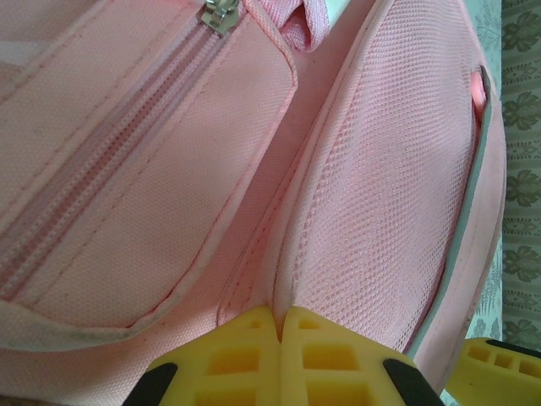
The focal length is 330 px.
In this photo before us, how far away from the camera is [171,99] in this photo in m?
0.096

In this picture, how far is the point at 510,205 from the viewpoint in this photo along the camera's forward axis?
611 millimetres

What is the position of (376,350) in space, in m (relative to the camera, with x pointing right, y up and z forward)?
(0.021, -0.030, 0.066)

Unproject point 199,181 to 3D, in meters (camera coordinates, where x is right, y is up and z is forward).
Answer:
(-0.023, 0.007, 0.101)

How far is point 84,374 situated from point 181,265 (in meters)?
0.038

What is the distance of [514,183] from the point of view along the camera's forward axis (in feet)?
1.987

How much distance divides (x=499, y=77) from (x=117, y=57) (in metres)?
0.668

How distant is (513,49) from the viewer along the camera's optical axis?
1.975 feet

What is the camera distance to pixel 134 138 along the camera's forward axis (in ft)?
0.295

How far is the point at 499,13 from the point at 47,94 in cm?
71.9

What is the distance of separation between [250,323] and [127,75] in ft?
0.240

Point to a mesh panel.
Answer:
(396, 194)

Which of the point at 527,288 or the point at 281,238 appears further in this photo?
the point at 527,288

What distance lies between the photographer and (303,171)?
0.102 metres

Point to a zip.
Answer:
(220, 15)

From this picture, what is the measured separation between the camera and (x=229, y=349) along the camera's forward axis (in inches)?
2.79

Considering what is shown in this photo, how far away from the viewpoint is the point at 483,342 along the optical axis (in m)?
0.193

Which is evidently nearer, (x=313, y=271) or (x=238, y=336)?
(x=238, y=336)

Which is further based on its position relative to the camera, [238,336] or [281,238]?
[281,238]
